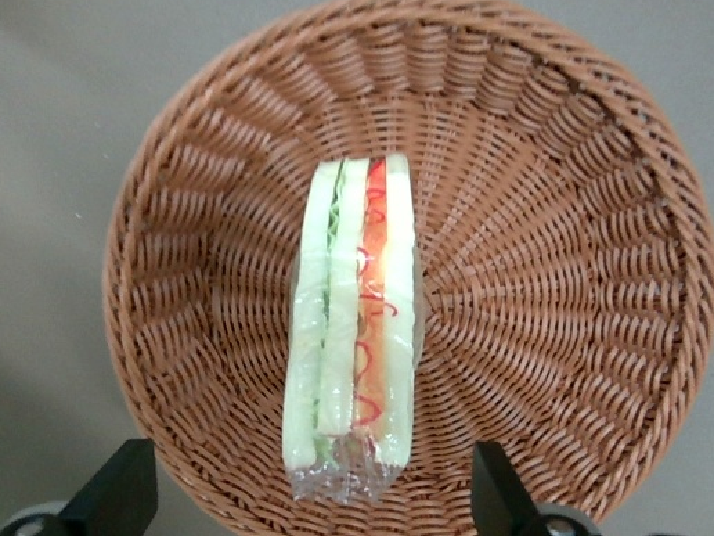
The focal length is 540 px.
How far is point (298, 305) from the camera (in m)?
0.22
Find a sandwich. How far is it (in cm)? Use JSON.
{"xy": [352, 324], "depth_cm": 21.3}
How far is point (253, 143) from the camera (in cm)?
28.1
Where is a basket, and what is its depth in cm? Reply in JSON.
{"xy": [562, 284], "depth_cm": 29.0}
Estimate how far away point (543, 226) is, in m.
0.29
